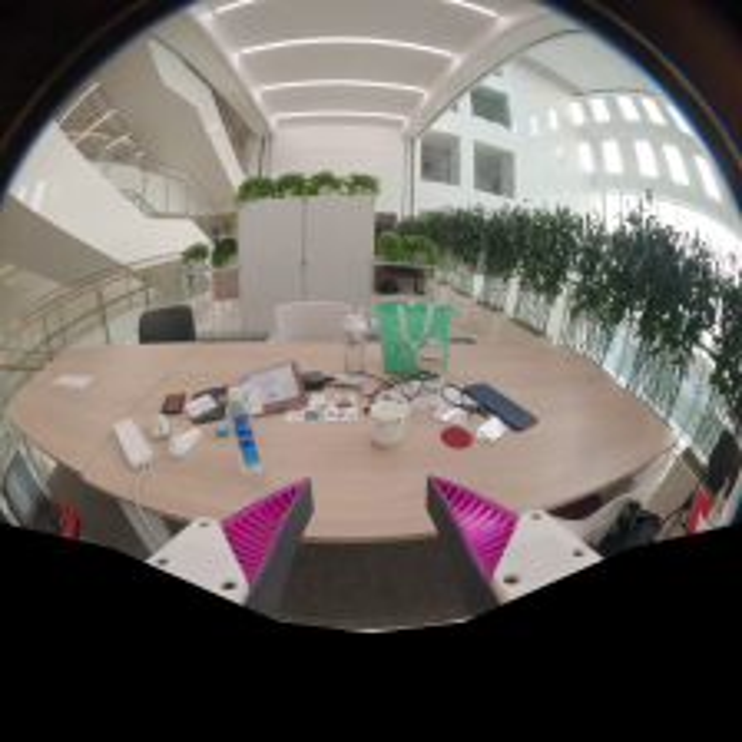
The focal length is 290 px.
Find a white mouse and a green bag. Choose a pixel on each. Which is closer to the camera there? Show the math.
White mouse: at (180, 442), depth ≈ 59.7 cm
Green bag: at (415, 339), depth ≈ 104.8 cm
Depths: 59.7 < 104.8
Closer to the camera: white mouse
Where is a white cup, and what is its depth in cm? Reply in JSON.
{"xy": [389, 419], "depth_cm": 67.4}
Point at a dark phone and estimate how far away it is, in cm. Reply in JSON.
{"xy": [495, 402], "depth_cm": 91.2}
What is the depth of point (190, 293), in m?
3.26
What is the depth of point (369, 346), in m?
1.35
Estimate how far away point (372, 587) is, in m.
1.19
